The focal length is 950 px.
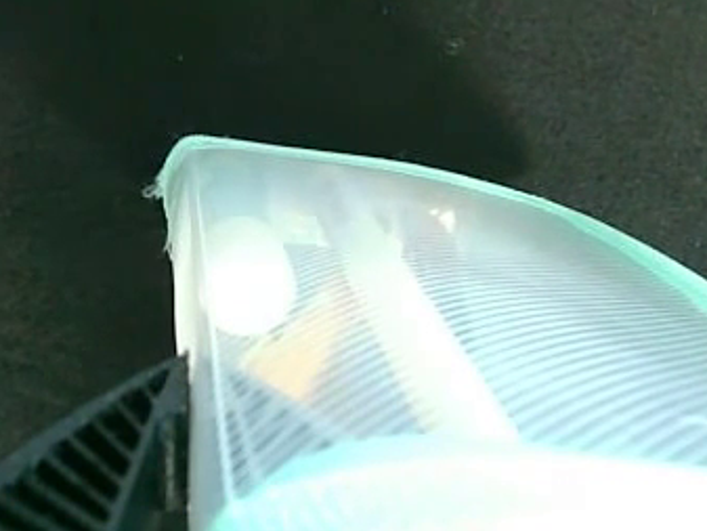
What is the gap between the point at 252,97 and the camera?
0.226 meters

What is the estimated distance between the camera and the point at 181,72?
221 millimetres

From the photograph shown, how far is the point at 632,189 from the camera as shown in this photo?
25.4 centimetres

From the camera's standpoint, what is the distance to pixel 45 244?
0.222 meters

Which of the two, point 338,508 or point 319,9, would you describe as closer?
point 338,508

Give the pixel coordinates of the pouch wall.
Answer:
(452,355)

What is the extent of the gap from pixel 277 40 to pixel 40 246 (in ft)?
0.246

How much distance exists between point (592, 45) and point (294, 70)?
75 millimetres

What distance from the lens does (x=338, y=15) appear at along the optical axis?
0.227 m

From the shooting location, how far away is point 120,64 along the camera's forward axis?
217 millimetres

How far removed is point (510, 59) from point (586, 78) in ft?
0.067

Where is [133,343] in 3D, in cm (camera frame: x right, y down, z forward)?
(-5.4, 1.9, 23.3)

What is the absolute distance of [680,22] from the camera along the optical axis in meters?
0.247

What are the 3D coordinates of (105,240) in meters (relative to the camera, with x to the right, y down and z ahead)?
(-0.060, -0.006, 0.226)

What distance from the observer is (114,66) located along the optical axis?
21.7cm

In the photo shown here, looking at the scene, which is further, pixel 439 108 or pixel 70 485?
pixel 439 108

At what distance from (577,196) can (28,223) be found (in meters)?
0.138
